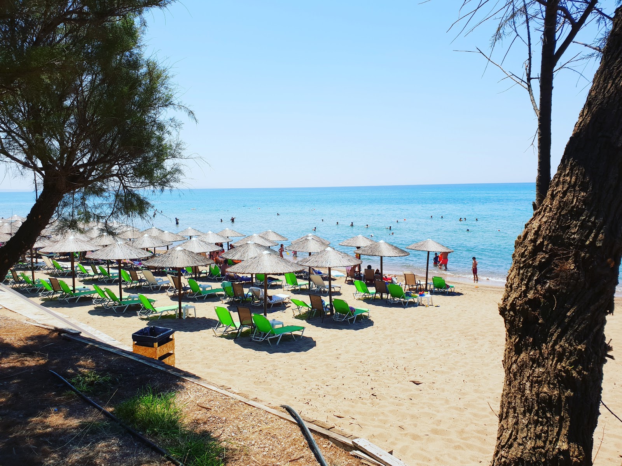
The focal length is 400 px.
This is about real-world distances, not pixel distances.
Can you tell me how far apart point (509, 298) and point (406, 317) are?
9.42m

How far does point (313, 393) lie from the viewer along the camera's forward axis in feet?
20.1

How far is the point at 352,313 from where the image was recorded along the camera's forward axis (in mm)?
10836

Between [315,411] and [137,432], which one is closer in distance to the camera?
[137,432]

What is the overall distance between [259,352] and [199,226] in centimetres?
5532

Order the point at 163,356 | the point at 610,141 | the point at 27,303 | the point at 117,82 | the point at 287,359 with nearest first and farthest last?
1. the point at 610,141
2. the point at 117,82
3. the point at 163,356
4. the point at 287,359
5. the point at 27,303

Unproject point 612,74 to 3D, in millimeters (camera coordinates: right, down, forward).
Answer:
(1533, -807, 2010)

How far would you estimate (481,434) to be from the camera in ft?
16.7

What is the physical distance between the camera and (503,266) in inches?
1059

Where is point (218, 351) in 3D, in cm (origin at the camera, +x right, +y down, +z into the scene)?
(-193, 248, 828)

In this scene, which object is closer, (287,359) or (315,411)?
(315,411)

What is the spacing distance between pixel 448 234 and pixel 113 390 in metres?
45.6

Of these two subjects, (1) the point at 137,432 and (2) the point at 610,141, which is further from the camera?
(1) the point at 137,432

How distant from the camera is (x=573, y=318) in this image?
6.72 ft

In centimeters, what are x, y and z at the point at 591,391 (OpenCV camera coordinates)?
(145, 82, 204)

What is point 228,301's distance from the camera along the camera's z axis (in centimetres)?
1329

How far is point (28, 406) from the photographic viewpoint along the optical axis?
422cm

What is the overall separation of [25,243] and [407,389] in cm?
595

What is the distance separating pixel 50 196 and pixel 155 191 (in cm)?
130

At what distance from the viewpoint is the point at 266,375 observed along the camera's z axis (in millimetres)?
6902

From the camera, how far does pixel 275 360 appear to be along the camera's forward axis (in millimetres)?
7738

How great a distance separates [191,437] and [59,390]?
2.04 m

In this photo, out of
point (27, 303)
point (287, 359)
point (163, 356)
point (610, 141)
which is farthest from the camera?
point (27, 303)
